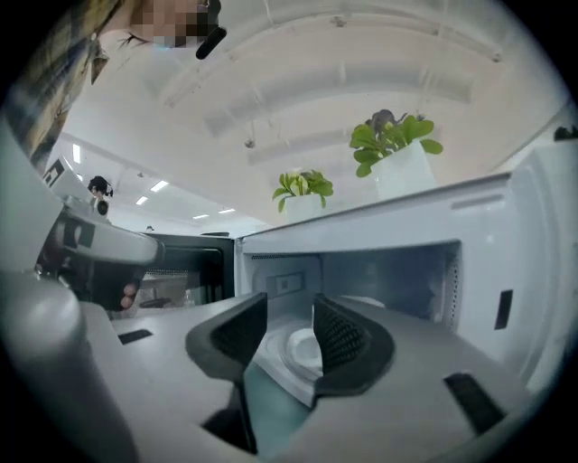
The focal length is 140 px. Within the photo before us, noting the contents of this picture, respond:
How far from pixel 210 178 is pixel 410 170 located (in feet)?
11.511

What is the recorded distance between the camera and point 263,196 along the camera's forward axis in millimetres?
4493

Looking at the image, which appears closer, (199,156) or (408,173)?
(408,173)

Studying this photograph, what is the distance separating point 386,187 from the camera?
13.3 centimetres

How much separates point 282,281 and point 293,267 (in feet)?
0.162

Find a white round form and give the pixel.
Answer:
[302, 347]

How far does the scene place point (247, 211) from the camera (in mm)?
4195

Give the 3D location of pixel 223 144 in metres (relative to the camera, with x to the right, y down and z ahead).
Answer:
(-1.549, -1.964, 2.686)

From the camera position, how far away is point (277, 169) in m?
3.935

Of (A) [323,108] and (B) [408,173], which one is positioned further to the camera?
(A) [323,108]

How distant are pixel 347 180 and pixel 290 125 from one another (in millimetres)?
2786

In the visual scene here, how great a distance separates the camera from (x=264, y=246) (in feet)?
0.634

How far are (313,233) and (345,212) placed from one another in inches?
1.44

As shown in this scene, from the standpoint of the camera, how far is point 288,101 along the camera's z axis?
195.7 cm

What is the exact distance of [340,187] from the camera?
476.6 cm

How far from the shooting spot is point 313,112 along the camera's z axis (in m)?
2.216

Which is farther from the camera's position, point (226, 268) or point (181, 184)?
point (181, 184)

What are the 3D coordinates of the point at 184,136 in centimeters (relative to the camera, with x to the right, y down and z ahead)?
(-203.7, -178.7, 192.6)
